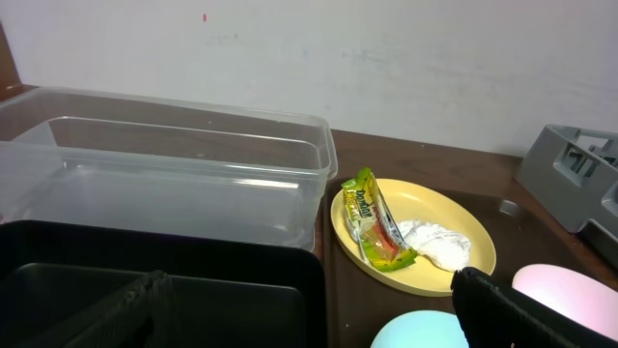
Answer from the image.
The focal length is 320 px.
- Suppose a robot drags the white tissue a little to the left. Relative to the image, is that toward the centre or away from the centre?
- toward the centre
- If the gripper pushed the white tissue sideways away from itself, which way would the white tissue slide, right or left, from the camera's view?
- right
